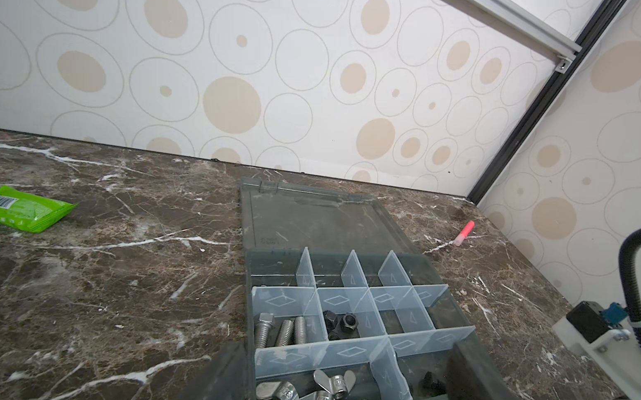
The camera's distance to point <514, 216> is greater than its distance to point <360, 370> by 696 millimeters.
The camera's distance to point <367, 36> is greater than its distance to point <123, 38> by 78 millimeters.
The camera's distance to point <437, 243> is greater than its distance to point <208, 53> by 85 millimeters.
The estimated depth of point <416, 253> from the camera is 460 millimeters.
